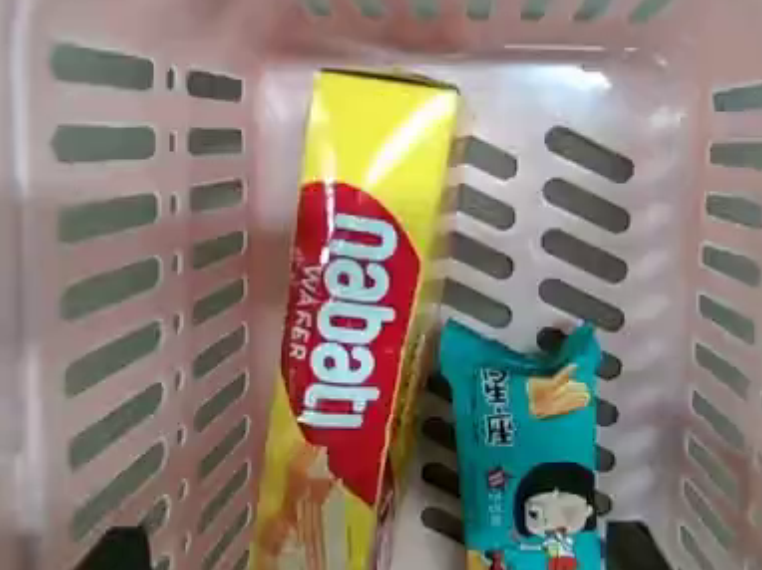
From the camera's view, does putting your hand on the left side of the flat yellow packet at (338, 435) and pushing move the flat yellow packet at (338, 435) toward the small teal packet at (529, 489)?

yes

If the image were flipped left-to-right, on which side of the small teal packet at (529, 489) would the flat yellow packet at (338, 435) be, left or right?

right

